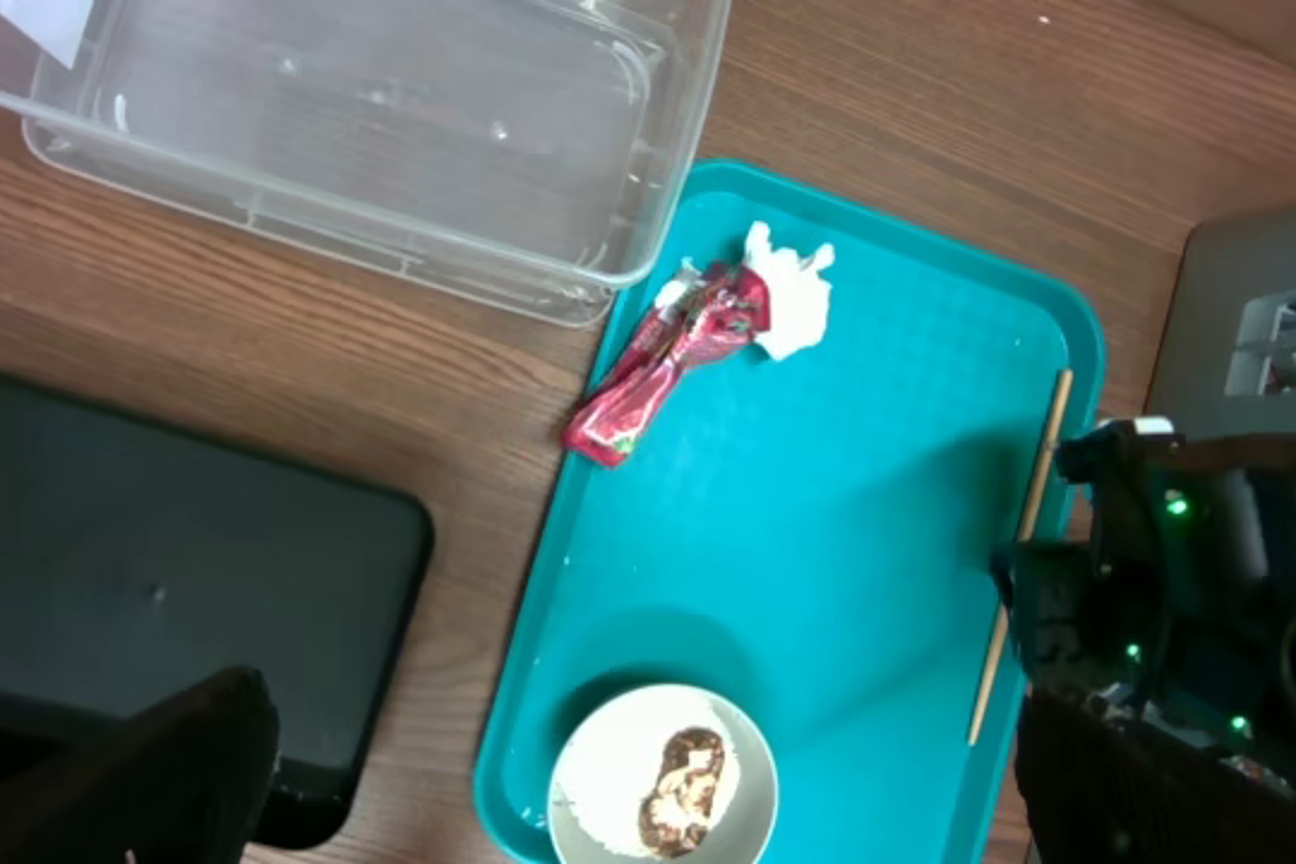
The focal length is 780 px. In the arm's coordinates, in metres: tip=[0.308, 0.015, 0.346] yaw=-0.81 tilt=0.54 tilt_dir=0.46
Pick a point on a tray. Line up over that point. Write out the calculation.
Tray: at (762, 565)
Going straight down, the gripper lands at: (535, 527)
Offset right in the image ≈ 0.133 m
Offset up in the image ≈ -0.021 m
Image right, in the arm's axes = (cos(yaw), sin(yaw)) = (cos(-0.81), sin(-0.81)) = (0.689, -0.724)
Image up, in the arm's axes = (-sin(yaw), cos(yaw)) = (0.724, 0.689)
Move = offset right × image right + offset up × image up = 0.133 × (0.689, -0.724) + (-0.021) × (0.724, 0.689) = (0.076, -0.111) m
Goal = tip + move = (0.308, 0.015) + (0.076, -0.111) = (0.384, -0.096) m
Length of the move = √(0.076² + (-0.111)²) = 0.135 m
Lined up already (within 0.02 m)? 0.135 ≥ 0.02, so no
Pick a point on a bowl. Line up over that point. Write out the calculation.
Bowl: at (608, 766)
Going straight down, the gripper lands at: (535, 527)
Offset right in the image ≈ 0.042 m
Offset up in the image ≈ -0.130 m
Image right, in the arm's axes = (cos(yaw), sin(yaw)) = (cos(-0.81), sin(-0.81)) = (0.689, -0.724)
Image up, in the arm's axes = (-sin(yaw), cos(yaw)) = (0.724, 0.689)
Move = offset right × image right + offset up × image up = 0.042 × (0.689, -0.724) + (-0.130) × (0.724, 0.689) = (-0.065, -0.120) m
Goal = tip + move = (0.308, 0.015) + (-0.065, -0.120) = (0.243, -0.105) m
Length of the move = √((-0.065)² + (-0.120)²) = 0.136 m
Lined up already (within 0.02 m)? 0.136 ≥ 0.02, so no
